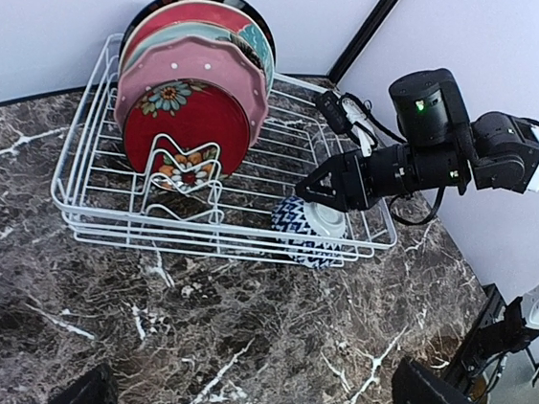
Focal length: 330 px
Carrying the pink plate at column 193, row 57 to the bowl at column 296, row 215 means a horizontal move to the right in the frame.
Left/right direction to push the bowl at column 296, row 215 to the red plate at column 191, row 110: left.
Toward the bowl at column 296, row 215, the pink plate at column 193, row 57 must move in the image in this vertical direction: down.
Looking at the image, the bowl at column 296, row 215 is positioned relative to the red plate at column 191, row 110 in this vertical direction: down.
